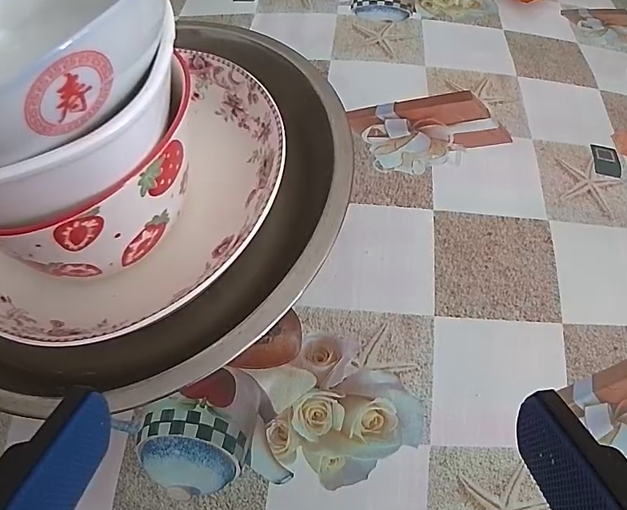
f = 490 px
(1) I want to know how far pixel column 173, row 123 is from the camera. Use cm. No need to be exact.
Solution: about 17 cm
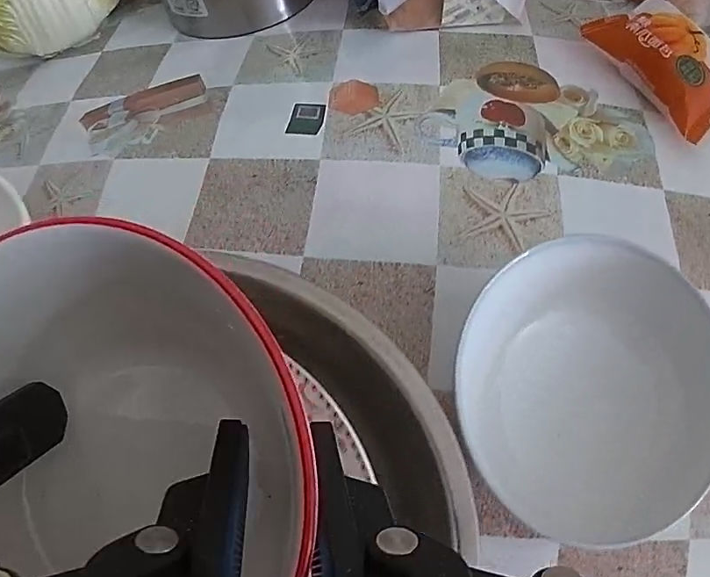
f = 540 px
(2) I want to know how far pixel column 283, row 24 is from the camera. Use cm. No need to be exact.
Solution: about 36 cm
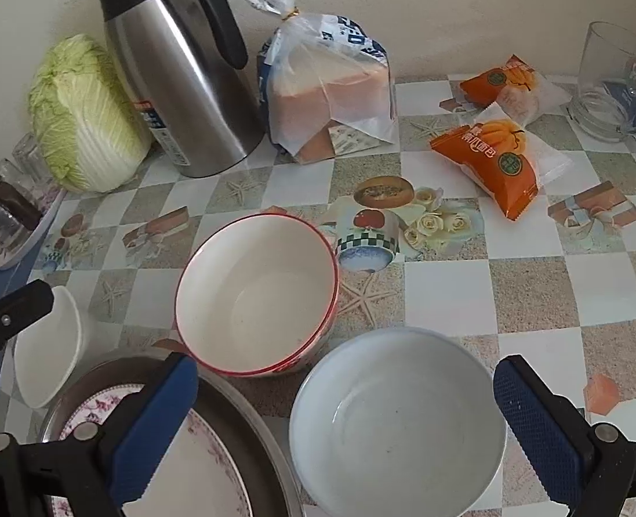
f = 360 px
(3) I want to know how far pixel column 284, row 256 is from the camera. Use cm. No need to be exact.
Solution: about 28 cm
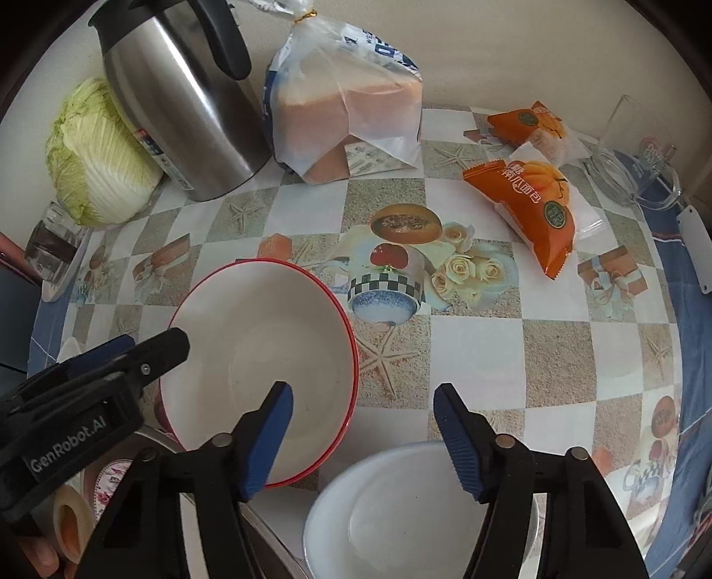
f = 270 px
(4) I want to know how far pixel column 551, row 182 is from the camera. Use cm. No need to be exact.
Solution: about 15 cm
